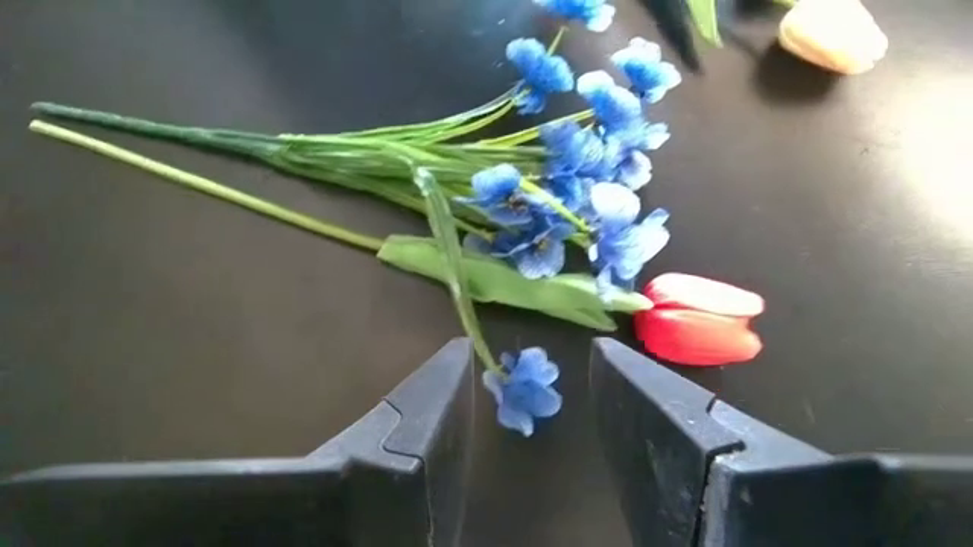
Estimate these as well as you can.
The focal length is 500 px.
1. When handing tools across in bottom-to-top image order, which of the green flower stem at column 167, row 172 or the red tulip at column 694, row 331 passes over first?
the red tulip
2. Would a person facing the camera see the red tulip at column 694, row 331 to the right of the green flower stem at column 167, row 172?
no
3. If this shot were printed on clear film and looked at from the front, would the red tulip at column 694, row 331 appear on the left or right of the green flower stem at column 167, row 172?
right
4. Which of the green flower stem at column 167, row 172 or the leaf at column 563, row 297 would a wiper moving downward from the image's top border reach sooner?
the green flower stem
